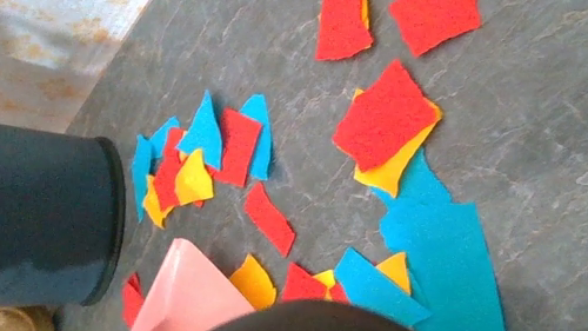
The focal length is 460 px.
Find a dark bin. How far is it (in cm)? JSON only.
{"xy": [35, 197], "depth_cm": 50.0}
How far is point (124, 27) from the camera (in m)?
0.608
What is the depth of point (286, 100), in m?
0.365
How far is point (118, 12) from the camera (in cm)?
58.5
